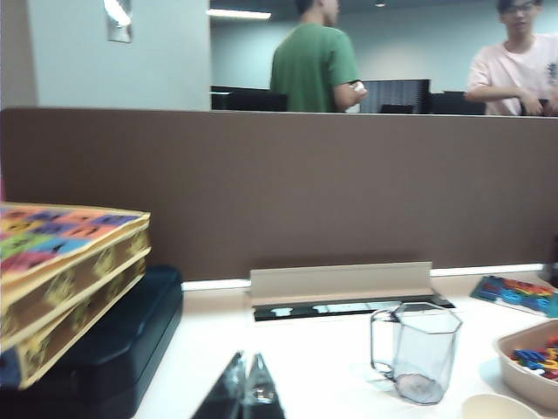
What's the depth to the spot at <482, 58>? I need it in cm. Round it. 224 cm
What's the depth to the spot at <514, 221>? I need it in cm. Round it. 85 cm
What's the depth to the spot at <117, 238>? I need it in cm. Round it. 49 cm
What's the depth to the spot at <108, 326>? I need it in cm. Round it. 48 cm
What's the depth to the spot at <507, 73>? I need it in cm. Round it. 213 cm
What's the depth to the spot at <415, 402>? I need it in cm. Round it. 49 cm
